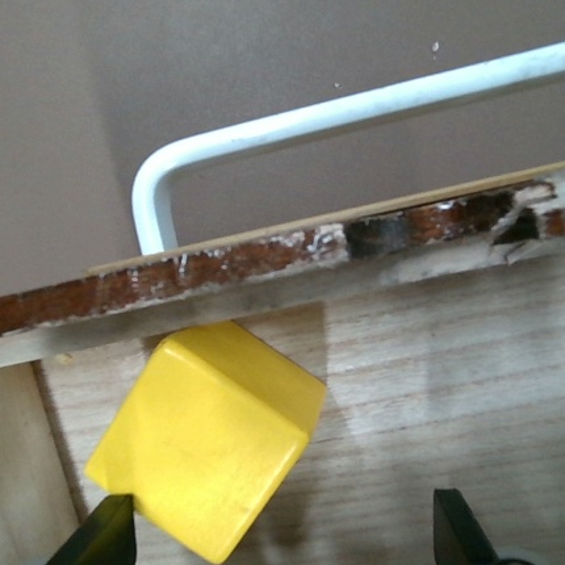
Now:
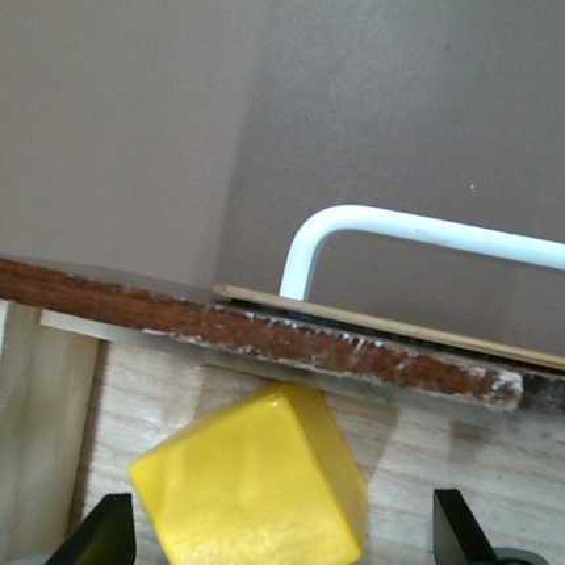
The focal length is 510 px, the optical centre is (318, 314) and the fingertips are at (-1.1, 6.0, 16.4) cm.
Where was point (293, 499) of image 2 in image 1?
[223, 423]
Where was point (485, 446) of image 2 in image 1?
[408, 312]
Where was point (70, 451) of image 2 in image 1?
[52, 478]
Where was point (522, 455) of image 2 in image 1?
[444, 306]
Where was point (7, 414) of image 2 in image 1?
out of view
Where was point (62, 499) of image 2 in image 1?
[67, 524]
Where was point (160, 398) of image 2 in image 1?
[110, 399]
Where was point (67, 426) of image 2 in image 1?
[37, 457]
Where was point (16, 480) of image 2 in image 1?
[0, 521]
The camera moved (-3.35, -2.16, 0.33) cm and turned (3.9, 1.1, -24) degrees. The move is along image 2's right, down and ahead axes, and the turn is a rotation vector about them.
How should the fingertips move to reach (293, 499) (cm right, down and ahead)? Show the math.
Match in image 1: (223, 423)
Lens distortion: small
Corrected for the turn = (223, 423) rotated by (-3.9, -1.1, 24) degrees = (168, 408)
Shift in x = 168 − 293 = -125 px
Pixels from centre = 168 − 318 = -150 px
Depth = (focal length × move right − pixels from centre × move ahead) ÷ shift = (510 × (-3.35) − (-150) × 0.33) ÷ (-125) = (-1708.5 − (-49.5)) ÷ (-125) = -1659 ÷ (-125) = 13.3 cm
Right of the camera = (x − centre x) × depth ÷ focal length = (293 − 318) × 13.3 ÷ 510 = -0.7 cm
Down from the camera = (y − centre y) × depth ÷ focal length = (499 − 314) × 13.3 ÷ 510 = 4.8 cm
From the fingertips = (right, down, depth) − fingertips = (-0.7, 4.8, 13.3) − (-1.1, 6.0, 16.4) = (0.4, -1.2, -3.1) cm
Would closing now pinch that exact spot? maybe
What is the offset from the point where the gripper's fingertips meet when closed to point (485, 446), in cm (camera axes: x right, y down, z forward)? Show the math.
Match in image 1: (408, 312)
Lens distortion: small
Corrected for the turn = (408, 312) rotated by (-3.9, -1.1, 24) degrees = (384, 381)
Shift in x = 384 − 485 = -101 px
Pixels from centre = 384 − 318 = 66 px
Depth = (focal length × move right − pixels from centre × move ahead) ÷ shift = (510 × (-3.35) − 66 × 0.33) ÷ (-101) = (-1708.5 − 21.78) ÷ (-101) = -1730.28 ÷ (-101) = 17.1 cm
Right of the camera = (x − centre x) × depth ÷ focal length = (485 − 318) × 17.1 ÷ 510 = 5.6 cm
Down from the camera = (y − centre y) × depth ÷ focal length = (446 − 314) × 17.1 ÷ 510 = 4.4 cm
From the fingertips = (right, down, depth) − fingertips = (5.6, 4.4, 17.1) − (-1.1, 6.0, 16.4) = (6.7, -1.6, 0.7) cm
Would closing now pinch that exact spot? no
